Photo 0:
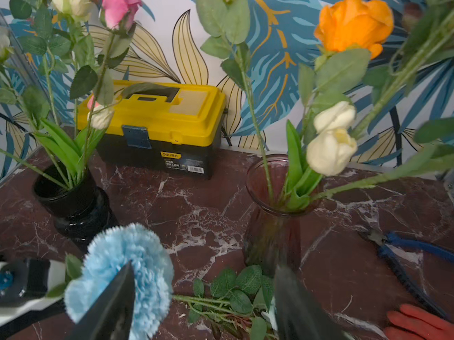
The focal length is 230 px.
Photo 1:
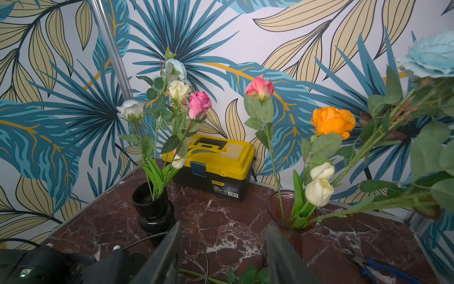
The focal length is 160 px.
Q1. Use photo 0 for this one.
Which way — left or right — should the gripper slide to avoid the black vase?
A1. Right.

